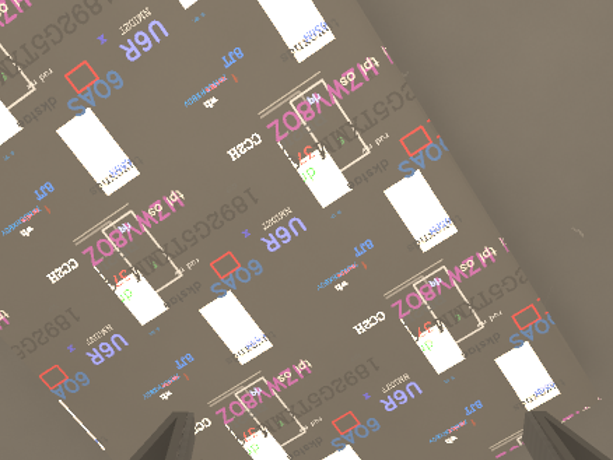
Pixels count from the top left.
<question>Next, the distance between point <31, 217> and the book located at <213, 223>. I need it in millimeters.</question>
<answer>58</answer>
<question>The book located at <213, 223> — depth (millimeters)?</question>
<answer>235</answer>
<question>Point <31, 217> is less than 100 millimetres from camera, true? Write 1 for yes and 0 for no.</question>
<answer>0</answer>
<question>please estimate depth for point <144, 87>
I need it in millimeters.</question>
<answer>221</answer>
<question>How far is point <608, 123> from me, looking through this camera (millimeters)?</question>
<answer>244</answer>
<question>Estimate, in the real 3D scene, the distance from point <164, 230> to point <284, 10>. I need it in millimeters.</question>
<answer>78</answer>
